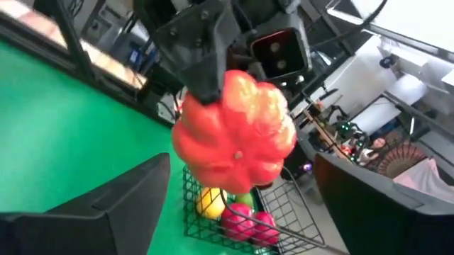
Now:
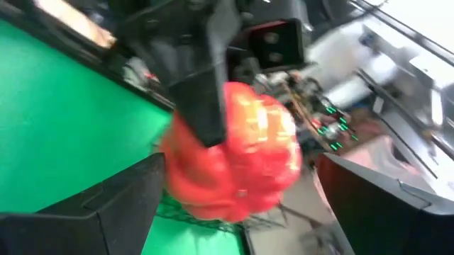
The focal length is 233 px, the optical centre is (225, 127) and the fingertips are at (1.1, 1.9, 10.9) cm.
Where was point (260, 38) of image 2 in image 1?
[265, 50]
